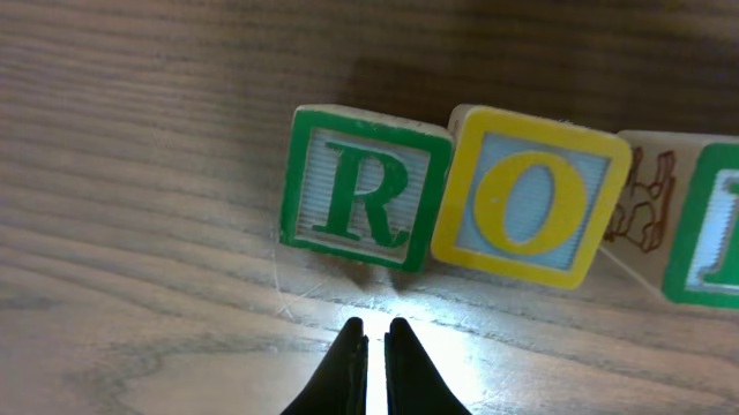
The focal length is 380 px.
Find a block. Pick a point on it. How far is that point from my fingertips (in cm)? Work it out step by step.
Where the fingertips would meet: at (368, 340), depth ≈ 9.5 cm
Block: at (367, 157), depth ≈ 6.9 cm
Forward = object depth − fingertip depth = 6.9 − 9.5 = -2.6 cm
Right of the fingertips ≈ 0.0 cm
Down from the fingertips ≈ -4.3 cm
Total distance = √(forward² + right² + down²) = √((-2.6)² + 0.0² + (-4.3)²) = 5.0 cm
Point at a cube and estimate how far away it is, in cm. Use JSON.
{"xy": [673, 226], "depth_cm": 6.7}
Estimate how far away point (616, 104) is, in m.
0.09
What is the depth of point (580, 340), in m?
0.11
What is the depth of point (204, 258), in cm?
11.3
